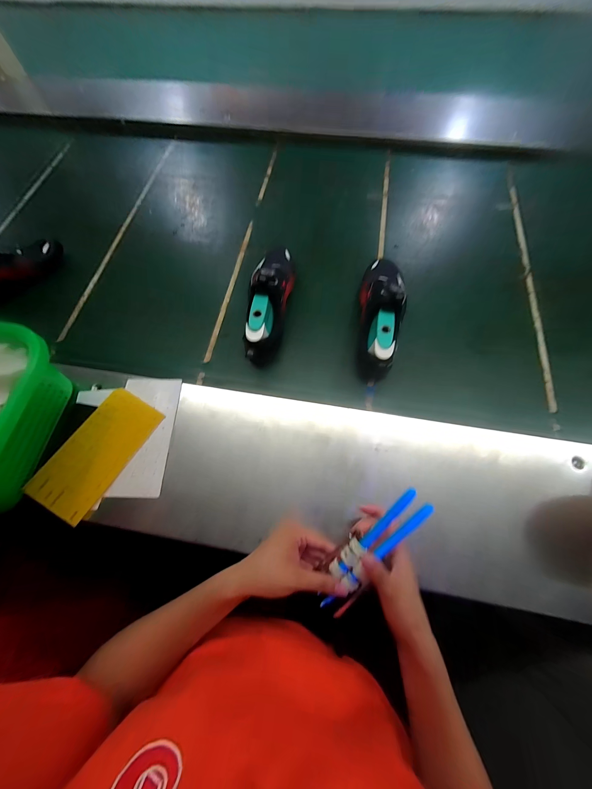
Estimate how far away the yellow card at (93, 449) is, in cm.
42.3
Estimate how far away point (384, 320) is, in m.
0.445
